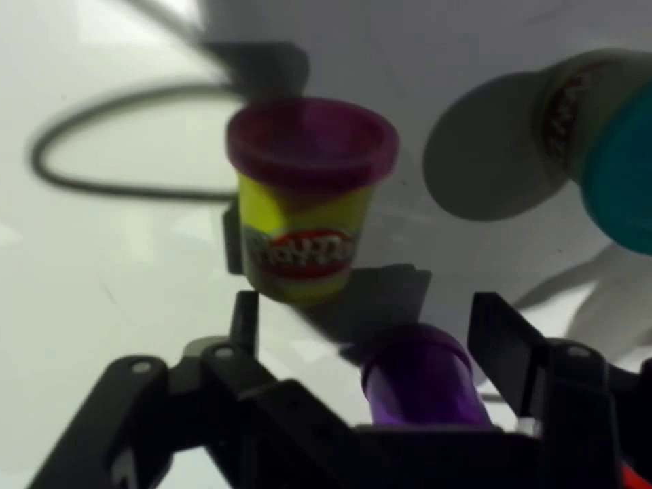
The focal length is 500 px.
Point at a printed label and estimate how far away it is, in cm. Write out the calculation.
Position in the image: (310, 253)
Edges: (249, 253), (354, 255)
Span in pixels = √((354 - 249)² + (255 - 253)²) = 105 px
Actual span ≈ 3.2 cm
Depth = focal length × actual span / span in pixels = 500 × 3.2 / 105 = 15.2 cm
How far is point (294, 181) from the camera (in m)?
0.127
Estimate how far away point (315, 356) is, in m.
0.230
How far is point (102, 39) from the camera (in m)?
0.162
